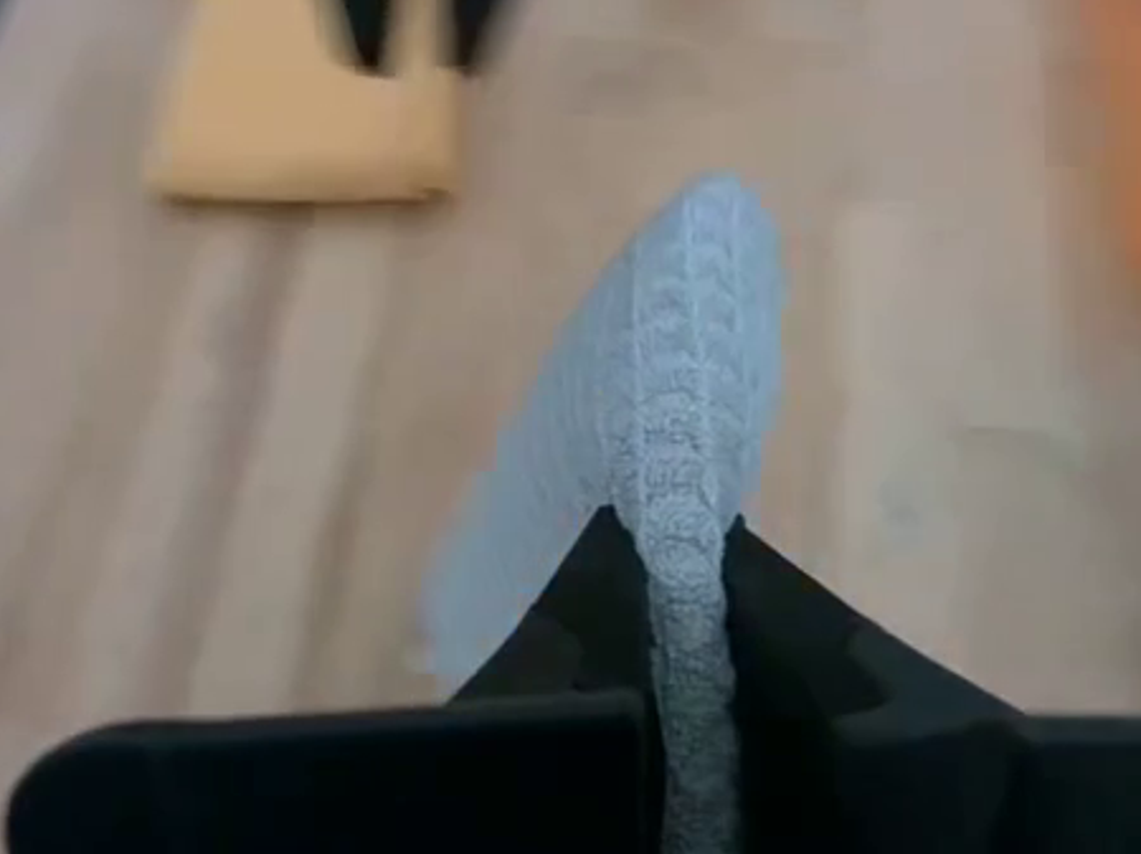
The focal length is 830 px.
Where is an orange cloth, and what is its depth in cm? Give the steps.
Pixel: (290, 125)
Opposite edges: (173, 73), (455, 73)
Size in pixels = 455 − 173 = 282 px
Actual size ≈ 12.4 cm
Depth = focal length × actual size ÷ size in pixels = 830 × 12.4 ÷ 282 = 36.5 cm
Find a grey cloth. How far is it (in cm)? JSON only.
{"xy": [635, 434], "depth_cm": 10.0}
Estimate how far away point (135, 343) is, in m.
0.34
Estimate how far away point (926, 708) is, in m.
0.06
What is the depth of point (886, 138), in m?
0.38
